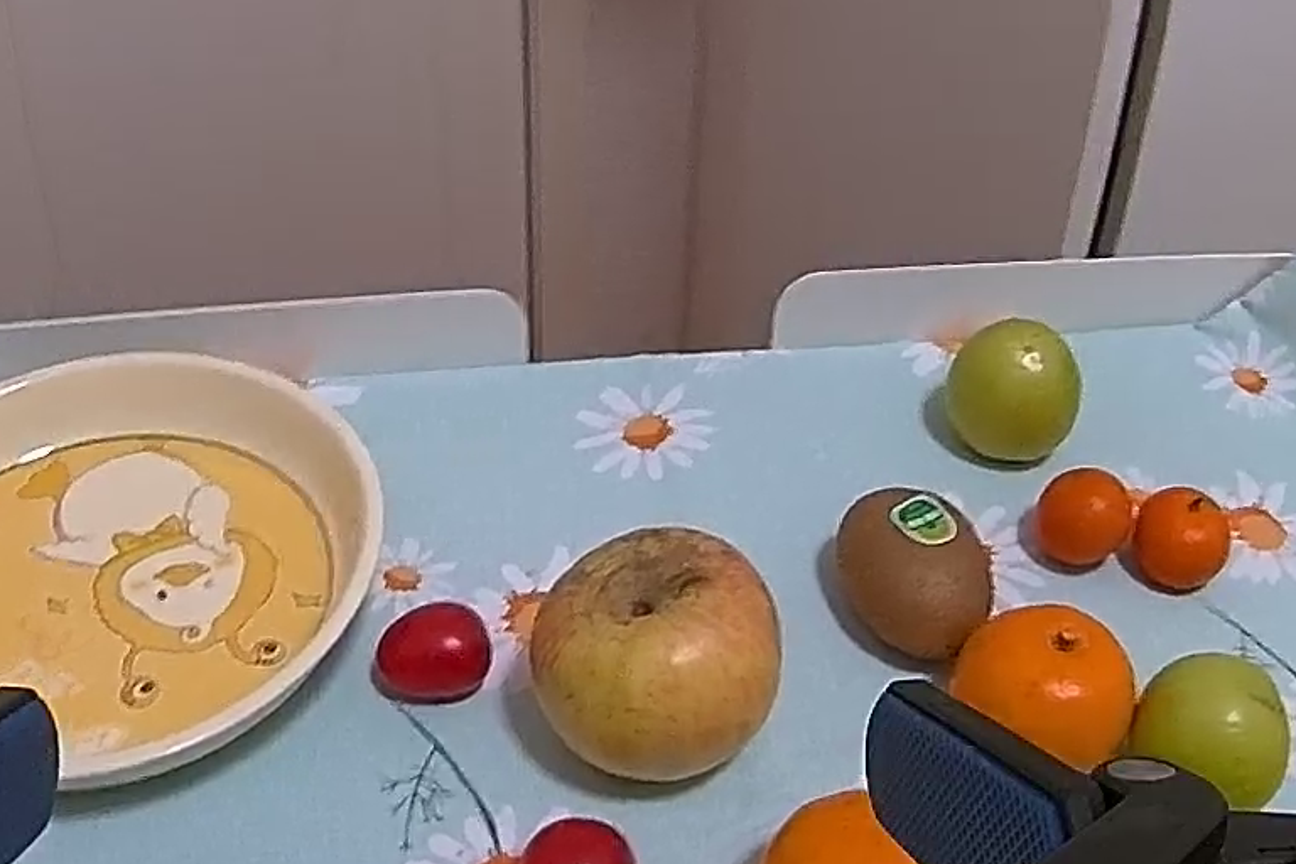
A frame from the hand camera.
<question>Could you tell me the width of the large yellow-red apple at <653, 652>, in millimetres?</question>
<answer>about 71 millimetres</answer>
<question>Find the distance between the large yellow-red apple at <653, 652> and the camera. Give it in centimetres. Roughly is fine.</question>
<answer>about 33 centimetres</answer>
